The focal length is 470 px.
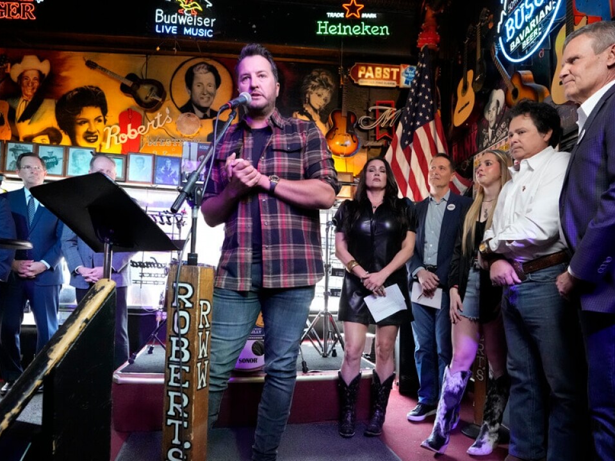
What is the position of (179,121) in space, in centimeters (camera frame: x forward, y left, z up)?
(734, 200, 171)

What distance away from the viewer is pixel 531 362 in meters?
2.09

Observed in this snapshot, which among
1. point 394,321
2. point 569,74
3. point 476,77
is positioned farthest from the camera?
point 476,77

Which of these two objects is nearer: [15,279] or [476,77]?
[15,279]

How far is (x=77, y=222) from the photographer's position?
1.54m

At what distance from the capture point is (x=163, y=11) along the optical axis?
654 centimetres

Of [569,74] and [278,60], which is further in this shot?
[278,60]

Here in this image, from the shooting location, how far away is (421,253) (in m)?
3.64

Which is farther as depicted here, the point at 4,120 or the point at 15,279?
the point at 4,120

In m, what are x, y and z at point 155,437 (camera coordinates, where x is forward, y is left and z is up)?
(2.82, 0.91, -1.24)

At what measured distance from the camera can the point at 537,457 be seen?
211 cm

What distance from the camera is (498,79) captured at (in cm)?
467

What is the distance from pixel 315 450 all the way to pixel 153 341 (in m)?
2.75

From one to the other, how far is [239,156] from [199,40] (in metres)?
5.36

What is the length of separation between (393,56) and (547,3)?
11.6ft

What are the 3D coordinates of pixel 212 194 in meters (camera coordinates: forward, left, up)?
(2.16, 0.44, 0.16)

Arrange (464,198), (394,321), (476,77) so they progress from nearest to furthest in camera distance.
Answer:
(394,321) → (464,198) → (476,77)

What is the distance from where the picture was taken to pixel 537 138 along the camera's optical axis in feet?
7.19

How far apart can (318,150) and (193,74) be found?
603 centimetres

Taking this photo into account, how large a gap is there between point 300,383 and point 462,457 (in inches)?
42.1

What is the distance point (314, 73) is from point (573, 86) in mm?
6103

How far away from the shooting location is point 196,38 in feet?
21.5

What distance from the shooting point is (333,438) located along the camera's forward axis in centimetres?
282
